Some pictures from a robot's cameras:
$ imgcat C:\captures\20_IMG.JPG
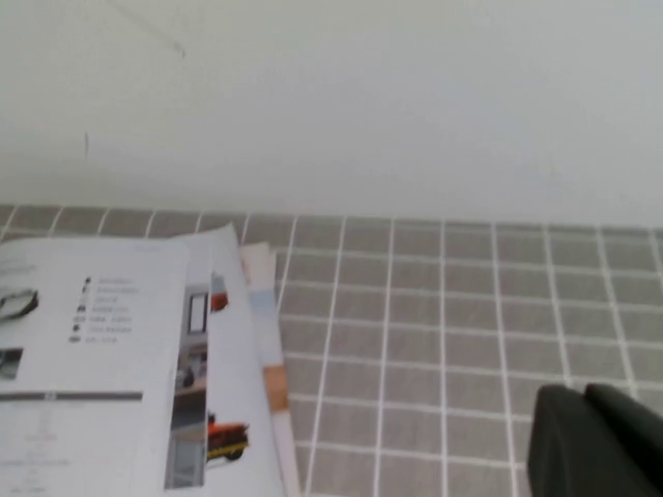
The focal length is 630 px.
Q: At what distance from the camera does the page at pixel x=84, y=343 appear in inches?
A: Approx. 20.6 in.
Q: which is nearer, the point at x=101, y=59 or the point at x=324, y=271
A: The point at x=101, y=59.
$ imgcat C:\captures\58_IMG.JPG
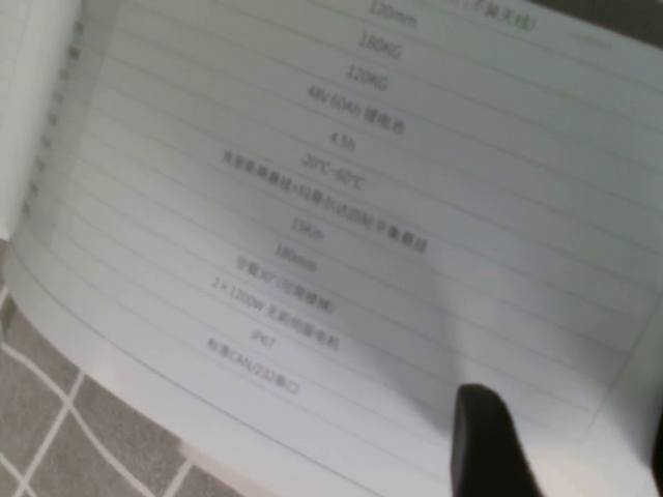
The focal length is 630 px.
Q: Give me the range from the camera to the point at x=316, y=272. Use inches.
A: Approx. 5.7 in.
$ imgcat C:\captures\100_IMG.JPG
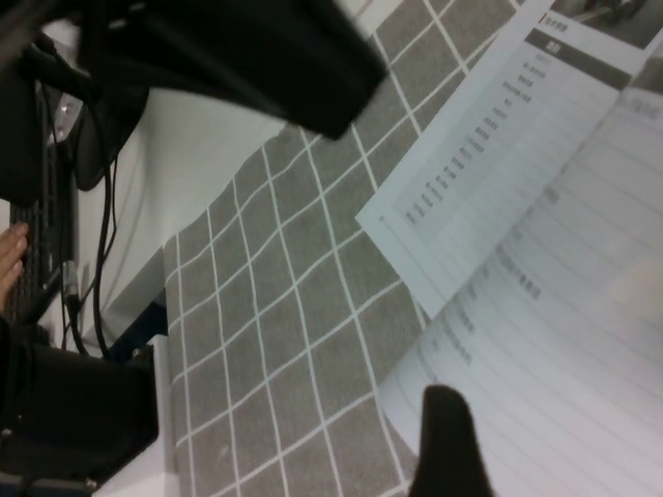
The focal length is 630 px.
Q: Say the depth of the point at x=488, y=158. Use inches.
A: Approx. 12.2 in.
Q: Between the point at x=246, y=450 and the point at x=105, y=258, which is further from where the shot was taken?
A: The point at x=105, y=258.
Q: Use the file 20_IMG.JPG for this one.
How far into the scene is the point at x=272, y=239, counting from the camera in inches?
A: Approx. 24.0 in.
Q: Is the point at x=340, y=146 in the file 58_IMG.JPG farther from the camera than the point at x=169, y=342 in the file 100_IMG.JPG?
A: No.
